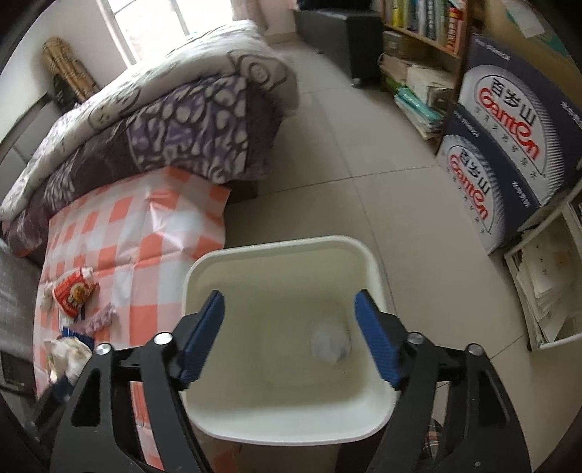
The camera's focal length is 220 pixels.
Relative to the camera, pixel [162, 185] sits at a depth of 0.374 m.
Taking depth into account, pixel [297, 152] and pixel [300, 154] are 0.013 m apart.
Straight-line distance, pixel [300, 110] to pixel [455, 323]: 0.928 m.
